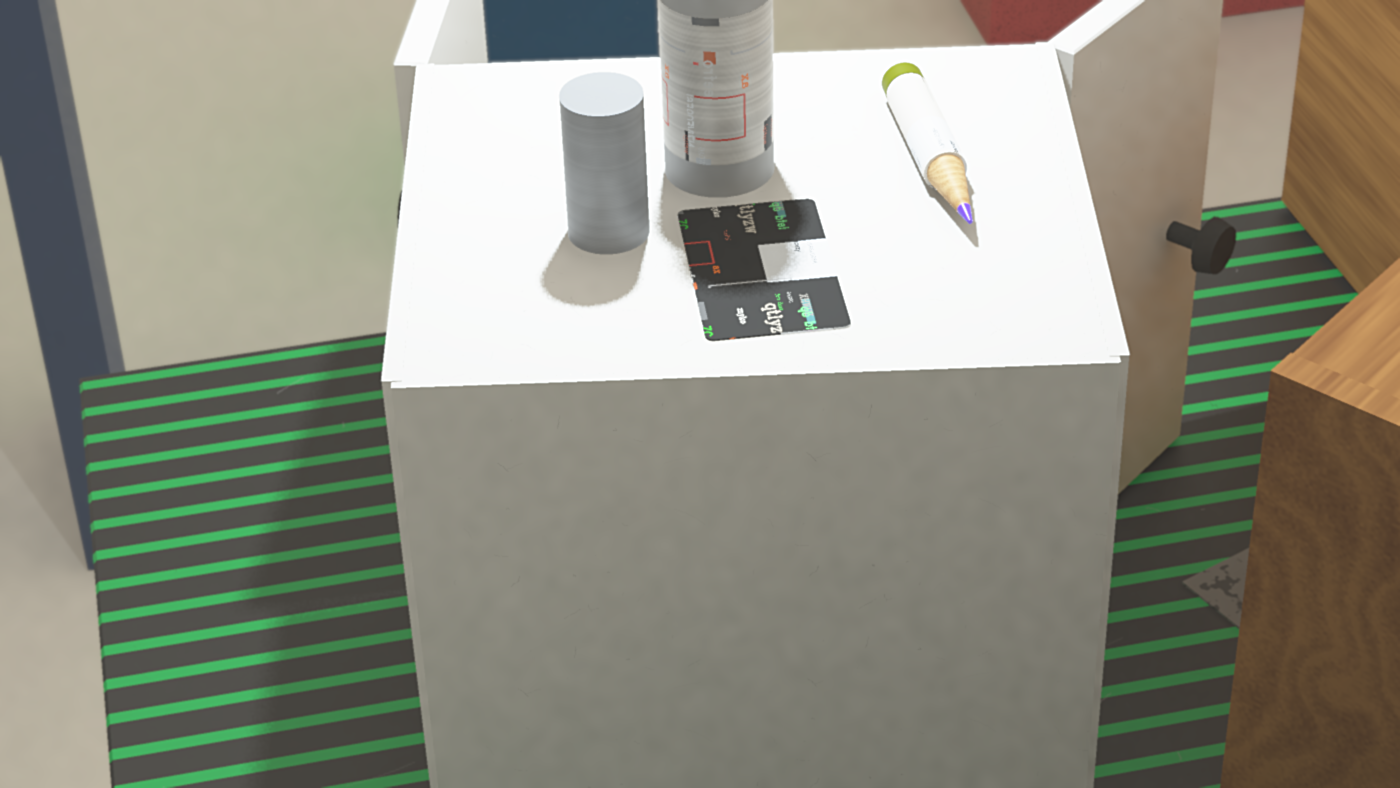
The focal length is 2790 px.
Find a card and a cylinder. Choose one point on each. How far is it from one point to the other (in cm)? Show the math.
Card: pixel (762, 270), depth: about 104.7 cm
Cylinder: pixel (605, 162), depth: about 103.4 cm
Offset across the image: about 7.0 cm
Depth offset = 104.7 - 103.4 = 1.3 cm
Straight-line distance = sqrt(offset across the image^2 + depth offset^2) = sqrt(7.0^2 + 1.3^2) = 7.1 cm
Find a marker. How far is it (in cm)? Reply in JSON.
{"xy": [928, 134], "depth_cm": 108.9}
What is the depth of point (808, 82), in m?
1.155
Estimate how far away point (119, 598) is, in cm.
134.7
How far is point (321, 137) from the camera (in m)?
3.280
